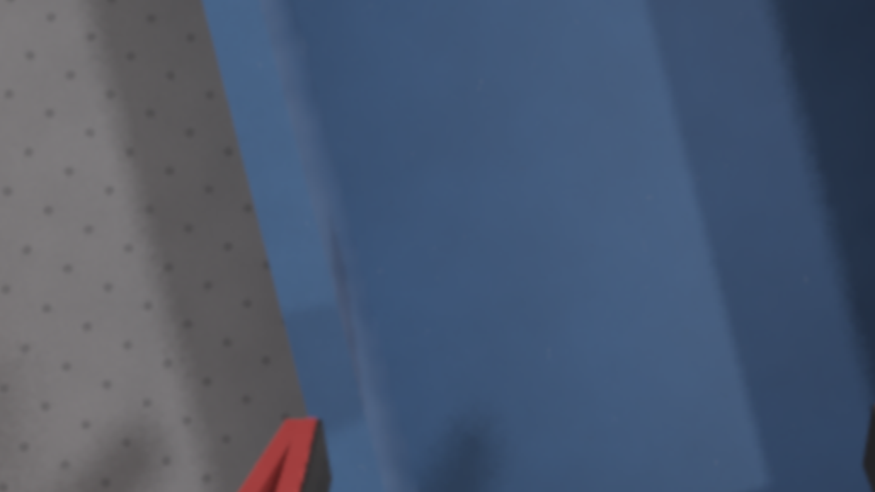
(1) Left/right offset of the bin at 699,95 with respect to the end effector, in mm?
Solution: 30 right
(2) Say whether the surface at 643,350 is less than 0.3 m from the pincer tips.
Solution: yes
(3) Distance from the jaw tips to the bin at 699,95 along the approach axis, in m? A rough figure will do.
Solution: 0.11
